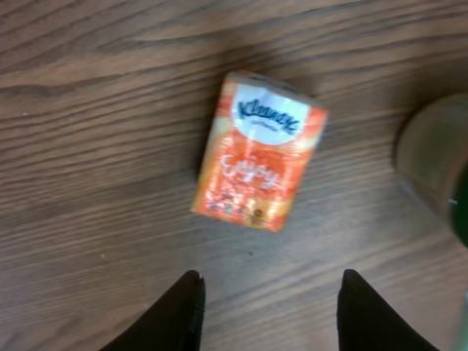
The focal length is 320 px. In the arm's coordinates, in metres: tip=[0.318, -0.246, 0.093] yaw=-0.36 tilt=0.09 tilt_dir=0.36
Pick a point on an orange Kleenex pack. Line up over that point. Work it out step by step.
Orange Kleenex pack: at (269, 120)
Where the gripper would land: (256, 184)
Error right in the picture ≈ 0.006 m
Error up in the picture ≈ 0.034 m
Picture right, in the arm's axes = (cos(yaw), sin(yaw)) = (cos(-0.36), sin(-0.36)) = (0.936, -0.352)
Picture up, in the arm's axes = (-sin(yaw), cos(yaw)) = (0.352, 0.936)
Move = error right × picture right + error up × picture up = 0.006 × (0.936, -0.352) + 0.034 × (0.352, 0.936) = (0.018, 0.030) m
Goal = tip + move = (0.318, -0.246) + (0.018, 0.030) = (0.336, -0.216) m
Distance to move = √(0.018² + 0.030²) = 0.035 m
Already lined up (within 0.02 m)? 0.035 ≥ 0.02, so no
